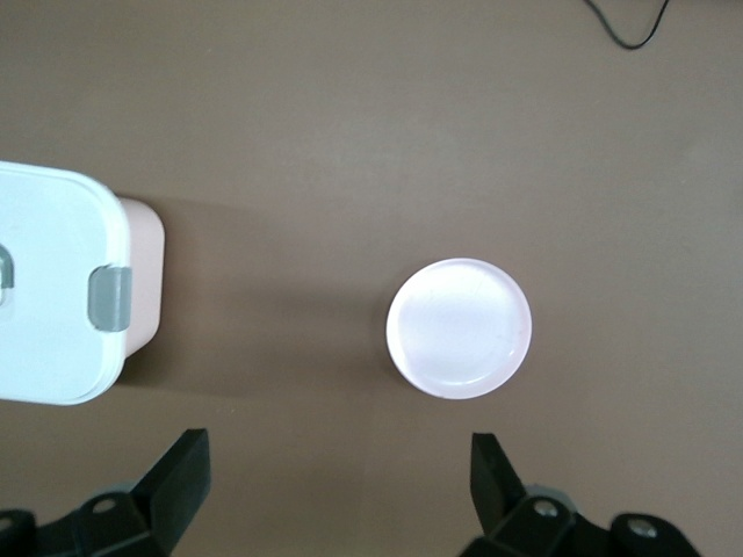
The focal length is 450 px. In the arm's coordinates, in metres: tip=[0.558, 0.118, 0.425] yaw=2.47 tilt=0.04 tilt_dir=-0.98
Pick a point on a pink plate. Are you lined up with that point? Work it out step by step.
Pink plate: at (461, 327)
Going straight down, the gripper lands at: (374, 291)
Gap right in the picture ≈ 0.115 m
Gap up in the picture ≈ -0.048 m
Picture right, in the arm's axes = (cos(yaw), sin(yaw)) = (cos(2.47), sin(2.47)) = (-0.783, 0.622)
Picture up, in the arm's axes = (-sin(yaw), cos(yaw)) = (-0.622, -0.783)
Move = gap right × picture right + gap up × picture up = 0.115 × (-0.783, 0.622) + (-0.048) × (-0.622, -0.783) = (-0.060, 0.109) m
New position = tip + move = (0.558, 0.118) + (-0.060, 0.109) = (0.498, 0.227) m
Distance to move = √((-0.060)² + 0.109²) = 0.124 m
Lined up (within 0.02 m)? 0.124 ≥ 0.02, so no
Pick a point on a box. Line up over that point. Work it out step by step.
Box: at (51, 301)
Going straight down, the gripper lands at: (374, 291)
Gap right in the picture ≈ -0.319 m
Gap up in the picture ≈ 0.013 m (measured parallel to the ground, though from here the point appears below the landing spot)
Picture right, in the arm's axes = (cos(yaw), sin(yaw)) = (cos(2.47), sin(2.47)) = (-0.783, 0.622)
Picture up, in the arm's axes = (-sin(yaw), cos(yaw)) = (-0.622, -0.783)
Move = gap right × picture right + gap up × picture up = -0.319 × (-0.783, 0.622) + 0.013 × (-0.622, -0.783) = (0.242, -0.209) m
New position = tip + move = (0.558, 0.118) + (0.242, -0.209) = (0.800, -0.091) m
Distance to move = √(0.242² + (-0.209)²) = 0.320 m
Already lined up (within 0.02 m)? 0.320 ≥ 0.02, so no
